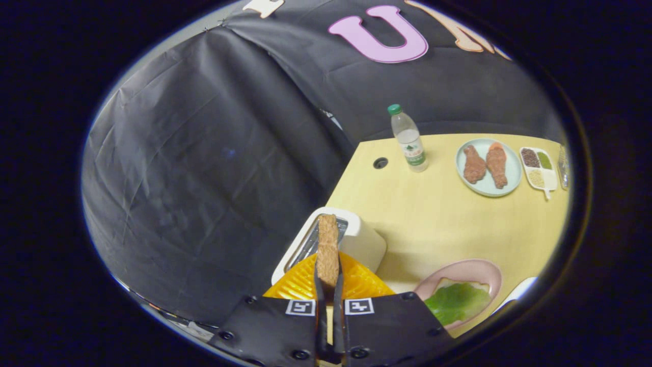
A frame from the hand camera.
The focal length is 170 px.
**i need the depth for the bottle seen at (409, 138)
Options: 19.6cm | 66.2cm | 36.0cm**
36.0cm

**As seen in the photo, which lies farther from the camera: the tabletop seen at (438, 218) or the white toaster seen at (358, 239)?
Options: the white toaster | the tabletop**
the tabletop

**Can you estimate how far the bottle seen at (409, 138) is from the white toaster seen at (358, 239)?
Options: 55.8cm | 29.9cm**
29.9cm

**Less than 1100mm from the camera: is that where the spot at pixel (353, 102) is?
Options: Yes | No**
Yes

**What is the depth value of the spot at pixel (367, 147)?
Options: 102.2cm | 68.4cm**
68.4cm

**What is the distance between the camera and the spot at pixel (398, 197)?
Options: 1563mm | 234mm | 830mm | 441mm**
441mm

